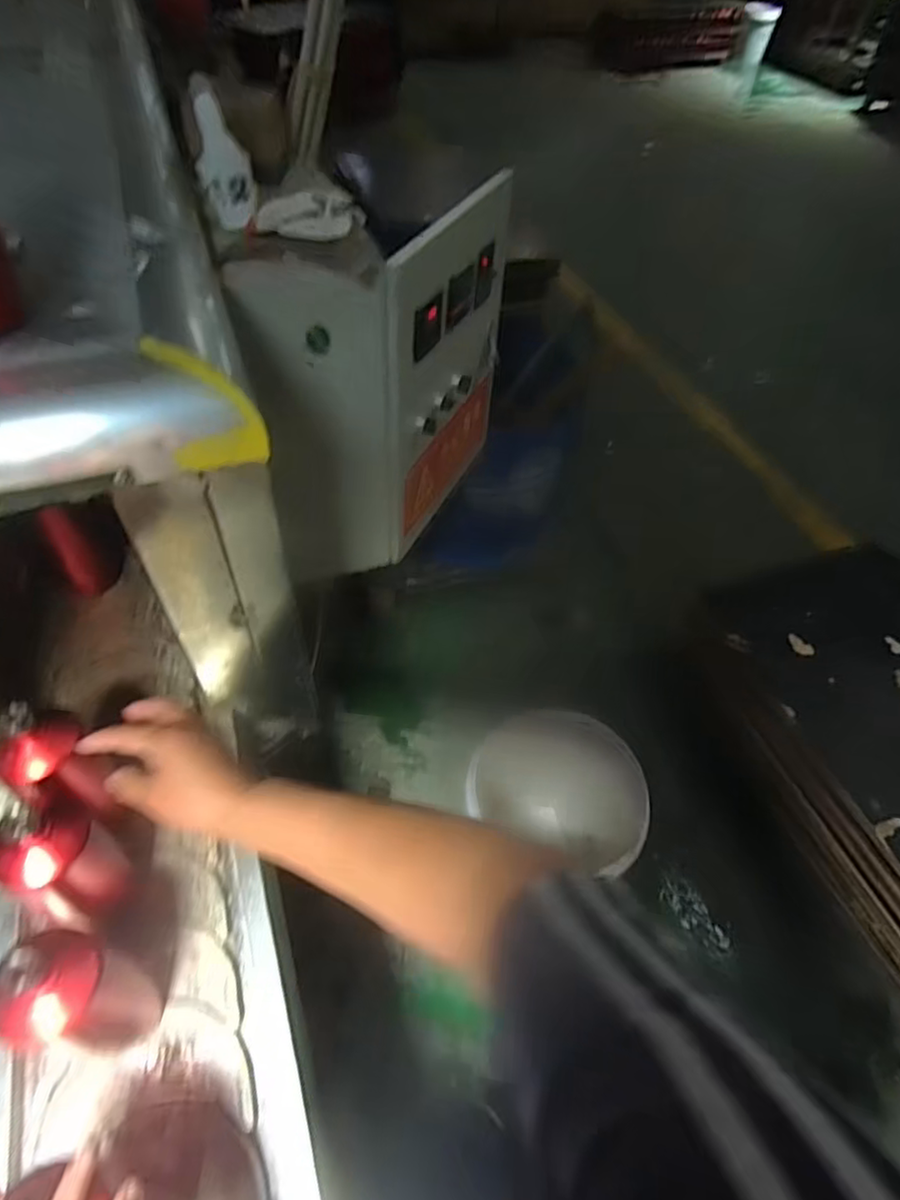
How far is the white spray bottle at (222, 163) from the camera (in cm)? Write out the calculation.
Edges: (194, 74), (241, 232)
True size ≈ 18.7 cm
Apparent size = √((241 - 194)² + (232 - 74)²) = 165 px
Focal length ≈ 630 px
Depth = focal length × true size / apparent size = 630 × 18.7 / 165 = 71.4 cm
